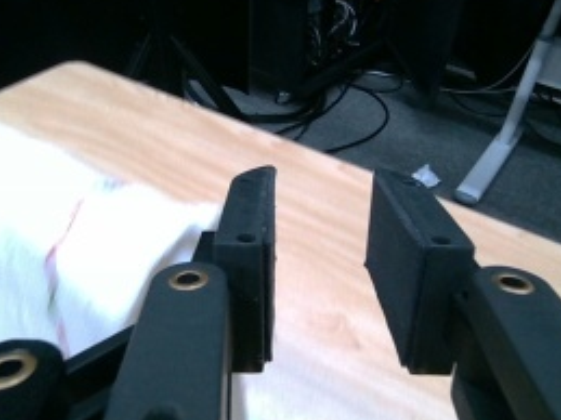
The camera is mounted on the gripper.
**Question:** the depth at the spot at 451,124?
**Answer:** Maybe 65.9 inches.

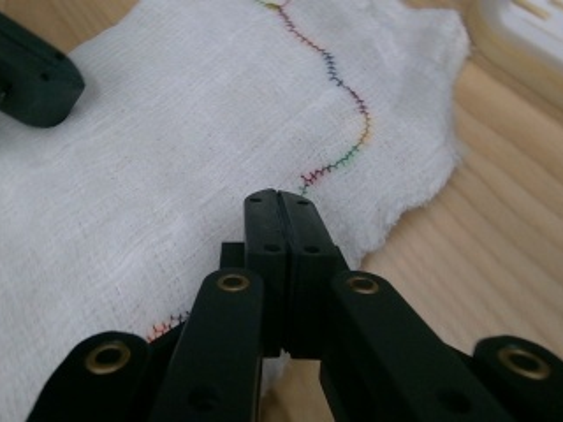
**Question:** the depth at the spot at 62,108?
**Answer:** Maybe 5.1 inches.

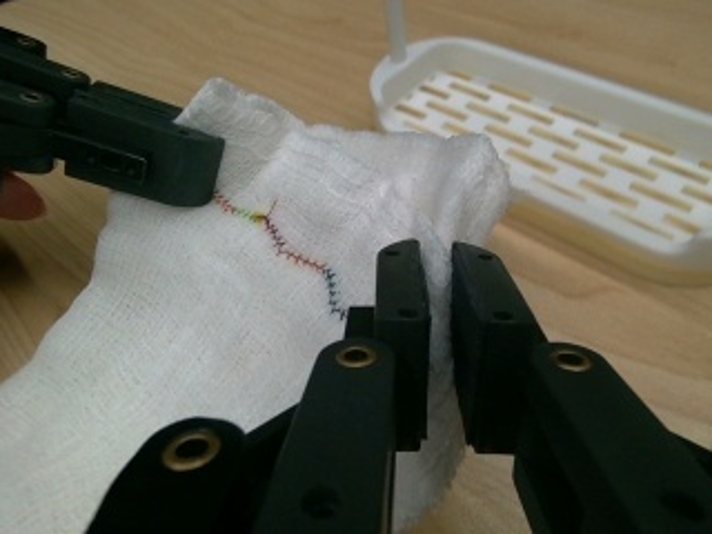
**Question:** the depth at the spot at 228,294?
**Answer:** Maybe 5.1 inches.

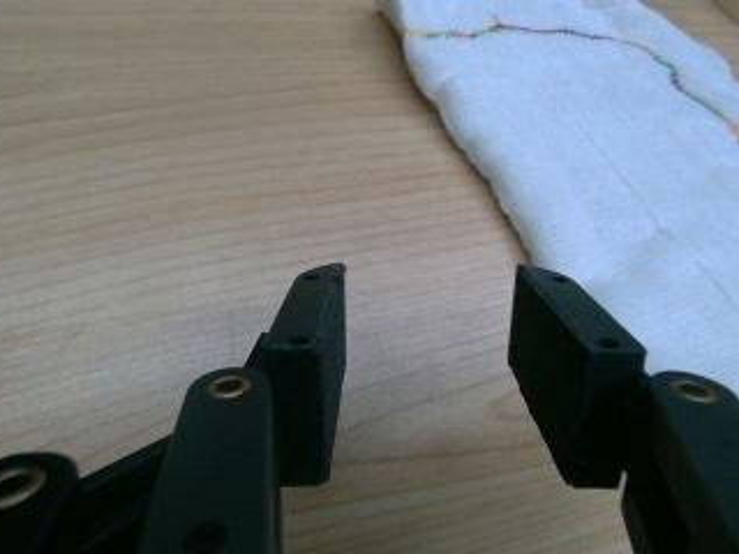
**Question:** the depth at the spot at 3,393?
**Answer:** Maybe 4.6 inches.

